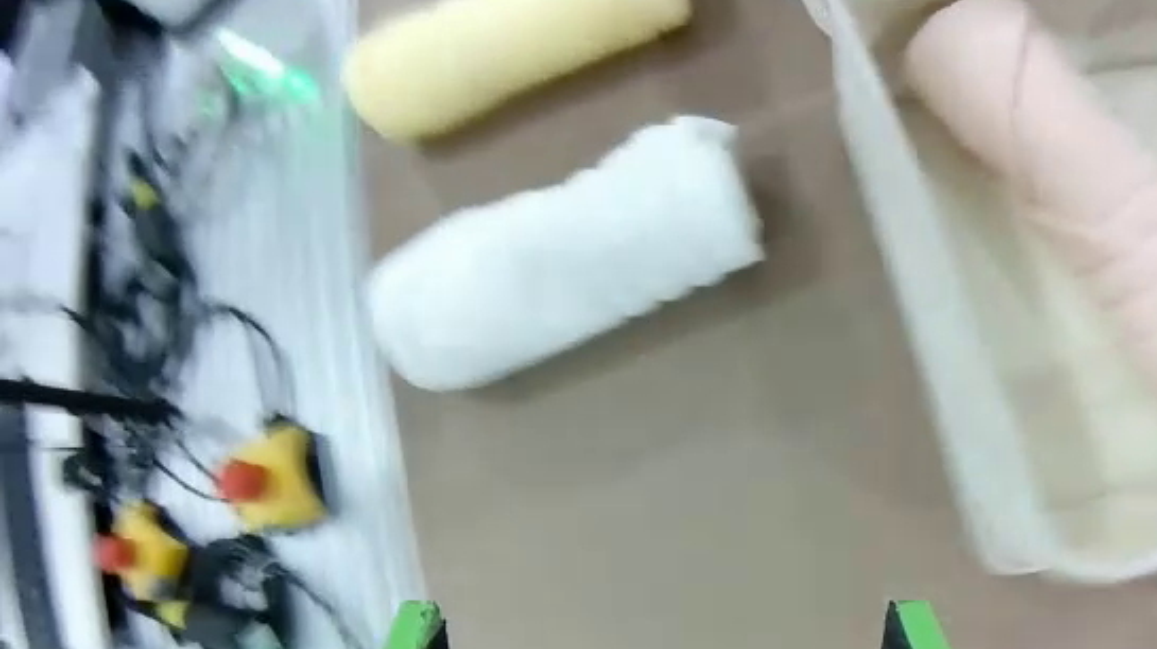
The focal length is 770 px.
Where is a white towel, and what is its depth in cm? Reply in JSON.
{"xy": [512, 281], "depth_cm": 36.5}
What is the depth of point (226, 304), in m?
0.707
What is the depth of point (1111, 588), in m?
0.343
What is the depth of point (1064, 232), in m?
0.317
